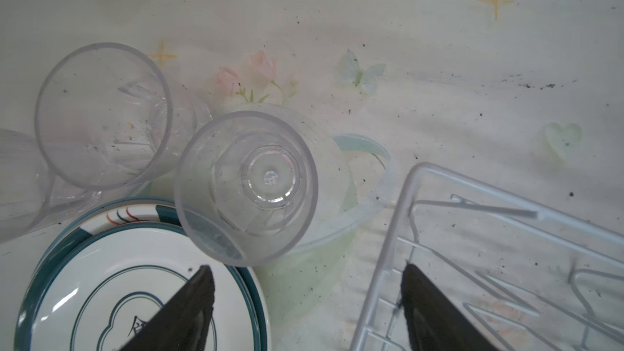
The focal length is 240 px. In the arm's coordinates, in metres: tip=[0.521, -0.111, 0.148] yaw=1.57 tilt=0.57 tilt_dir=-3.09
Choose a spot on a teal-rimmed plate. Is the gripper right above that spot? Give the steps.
Teal-rimmed plate: at (112, 270)
Where the gripper would land: (312, 216)
Error right in the image ≈ -0.163 m
Error up in the image ≈ -0.034 m
Image right, in the arm's axes = (cos(yaw), sin(yaw)) = (cos(1.57), sin(1.57)) = (0.001, 1.000)
Image up, in the arm's axes = (-sin(yaw), cos(yaw)) = (-1.000, 0.001)
Move = error right * image right + error up * image up = -0.163 * (0.001, 1.000) + (-0.034) * (-1.000, 0.001) = (0.034, -0.163) m
Goal = tip + move = (0.521, -0.111) + (0.034, -0.163) = (0.555, -0.274) m
Length of the move = sqrt(0.034^2 + (-0.163)^2) = 0.167 m
Lined up (within 0.02 m)? 0.167 >= 0.02, so no
